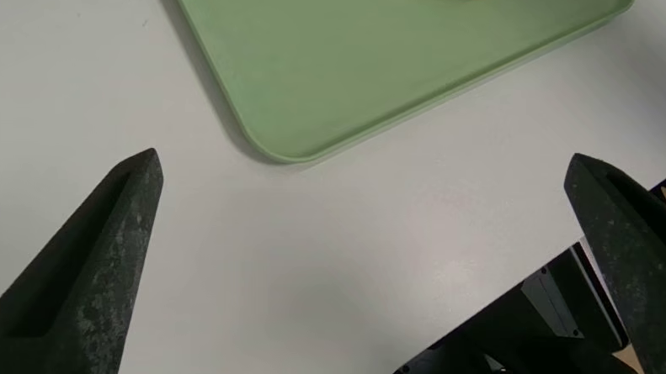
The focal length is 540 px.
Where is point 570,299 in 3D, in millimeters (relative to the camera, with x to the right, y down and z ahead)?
(218, 104, 499)

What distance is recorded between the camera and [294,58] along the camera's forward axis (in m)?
0.349

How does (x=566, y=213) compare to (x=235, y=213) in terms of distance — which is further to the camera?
(x=566, y=213)

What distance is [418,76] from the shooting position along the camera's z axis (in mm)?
380

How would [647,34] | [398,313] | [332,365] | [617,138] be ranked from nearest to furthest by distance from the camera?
1. [332,365]
2. [398,313]
3. [617,138]
4. [647,34]

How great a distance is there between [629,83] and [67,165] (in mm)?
434

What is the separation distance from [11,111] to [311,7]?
0.191 meters

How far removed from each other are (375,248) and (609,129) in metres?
0.233

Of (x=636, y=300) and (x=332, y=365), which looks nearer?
(x=636, y=300)

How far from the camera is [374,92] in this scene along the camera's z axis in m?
0.366

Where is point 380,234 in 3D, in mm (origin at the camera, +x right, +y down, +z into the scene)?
(30, 31, 352)

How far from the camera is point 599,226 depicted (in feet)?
0.363

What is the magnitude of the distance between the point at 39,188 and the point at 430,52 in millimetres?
266

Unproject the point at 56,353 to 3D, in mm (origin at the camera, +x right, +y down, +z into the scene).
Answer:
(-37, 22, 71)

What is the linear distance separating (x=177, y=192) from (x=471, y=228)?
0.198 m

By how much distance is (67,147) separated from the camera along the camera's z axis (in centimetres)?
29.3

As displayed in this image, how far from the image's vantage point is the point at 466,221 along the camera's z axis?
37.7 cm

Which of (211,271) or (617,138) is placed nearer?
(211,271)

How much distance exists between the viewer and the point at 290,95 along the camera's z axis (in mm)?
344

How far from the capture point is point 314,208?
338 mm

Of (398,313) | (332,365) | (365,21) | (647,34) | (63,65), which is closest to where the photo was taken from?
(63,65)

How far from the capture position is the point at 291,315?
1.054 feet

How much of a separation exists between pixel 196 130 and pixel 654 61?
400 millimetres
